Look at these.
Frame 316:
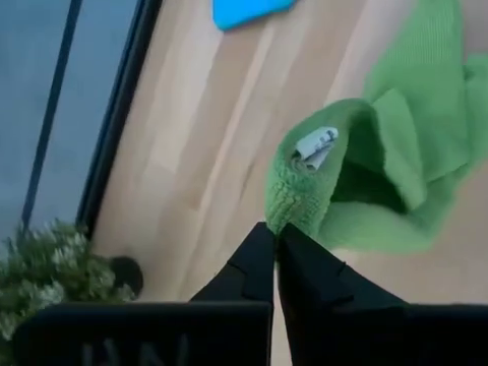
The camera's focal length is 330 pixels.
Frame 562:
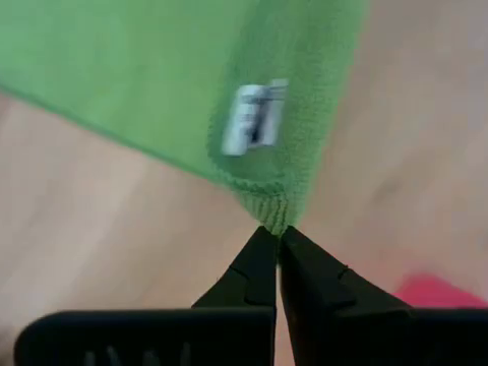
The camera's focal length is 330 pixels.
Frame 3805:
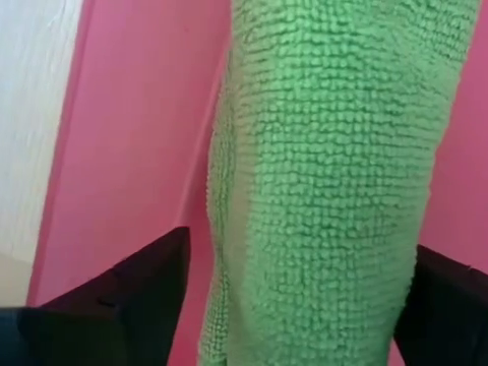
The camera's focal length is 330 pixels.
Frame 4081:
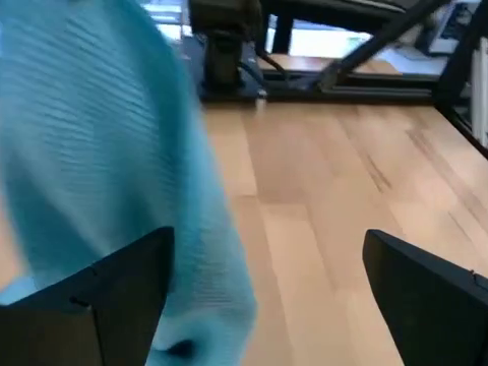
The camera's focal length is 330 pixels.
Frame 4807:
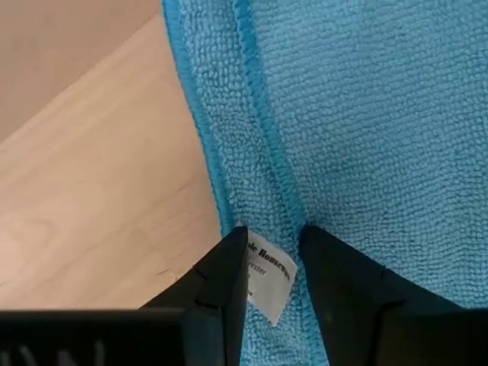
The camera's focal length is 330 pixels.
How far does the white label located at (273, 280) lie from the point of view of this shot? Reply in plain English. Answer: Close to 10.9 centimetres.
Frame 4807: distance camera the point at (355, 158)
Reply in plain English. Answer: Approximately 10.2 centimetres.
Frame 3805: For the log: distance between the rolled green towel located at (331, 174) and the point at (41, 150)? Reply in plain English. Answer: About 11.5 centimetres apart.
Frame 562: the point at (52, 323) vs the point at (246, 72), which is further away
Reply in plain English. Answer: It would be the point at (246, 72).
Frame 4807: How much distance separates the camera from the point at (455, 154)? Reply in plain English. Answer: 10.0 centimetres.
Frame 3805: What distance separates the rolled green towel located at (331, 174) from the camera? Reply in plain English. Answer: Looks like 6.2 centimetres.
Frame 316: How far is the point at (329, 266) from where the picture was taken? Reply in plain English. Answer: 7.5 centimetres.
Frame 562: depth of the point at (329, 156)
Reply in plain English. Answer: Close to 21.9 centimetres.
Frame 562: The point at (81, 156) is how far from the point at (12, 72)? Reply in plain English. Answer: Around 6.7 centimetres, point to point.
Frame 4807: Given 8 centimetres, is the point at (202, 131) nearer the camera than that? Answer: No.
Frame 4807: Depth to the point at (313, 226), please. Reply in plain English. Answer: Around 10.3 centimetres.
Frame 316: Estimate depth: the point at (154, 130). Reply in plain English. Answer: Maybe 42.3 centimetres.
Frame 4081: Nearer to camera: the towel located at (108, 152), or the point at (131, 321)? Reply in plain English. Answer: Looks like the point at (131, 321).
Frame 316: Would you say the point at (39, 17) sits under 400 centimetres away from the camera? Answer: Yes.
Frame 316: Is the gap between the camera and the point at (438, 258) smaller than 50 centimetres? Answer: Yes.
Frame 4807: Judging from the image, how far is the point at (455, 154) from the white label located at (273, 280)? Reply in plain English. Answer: Close to 6.9 centimetres.
